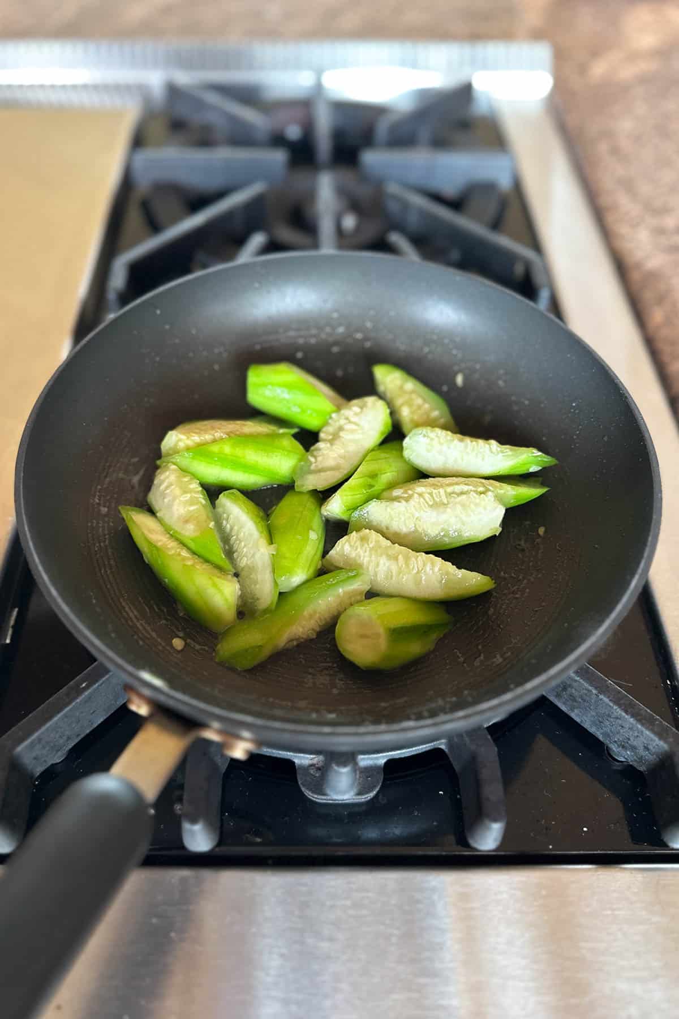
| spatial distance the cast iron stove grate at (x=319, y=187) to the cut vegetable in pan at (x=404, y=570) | 35.0 centimeters. |
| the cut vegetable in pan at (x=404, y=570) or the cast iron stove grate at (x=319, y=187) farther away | The cast iron stove grate. |
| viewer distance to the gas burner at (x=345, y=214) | 85.1 centimeters. |
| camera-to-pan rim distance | 49.6 centimeters. |
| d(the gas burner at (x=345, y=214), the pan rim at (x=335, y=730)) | 45.7 centimeters. |
